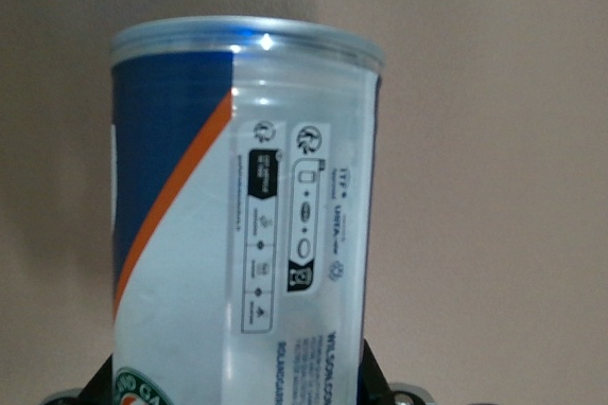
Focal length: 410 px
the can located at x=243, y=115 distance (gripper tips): 10.8cm
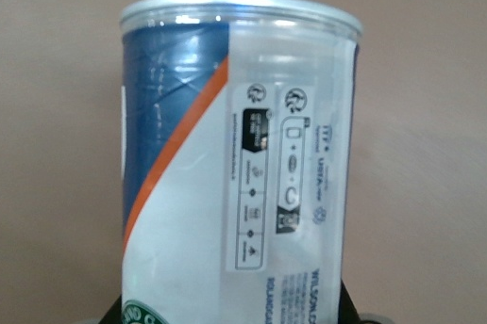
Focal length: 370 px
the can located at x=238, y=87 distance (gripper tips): 10.7cm
